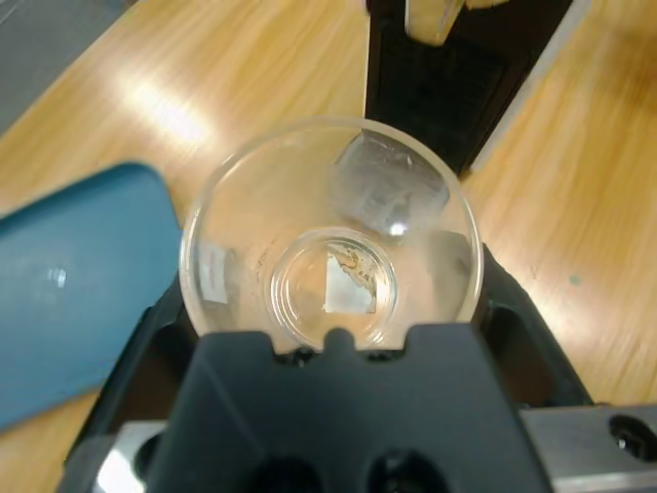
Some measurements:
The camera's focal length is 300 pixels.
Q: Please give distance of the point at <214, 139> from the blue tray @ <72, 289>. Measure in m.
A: About 0.175 m
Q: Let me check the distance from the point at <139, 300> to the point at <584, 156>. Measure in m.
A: About 0.390 m
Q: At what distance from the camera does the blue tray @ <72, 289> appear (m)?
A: About 0.248 m
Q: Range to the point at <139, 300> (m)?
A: About 0.243 m
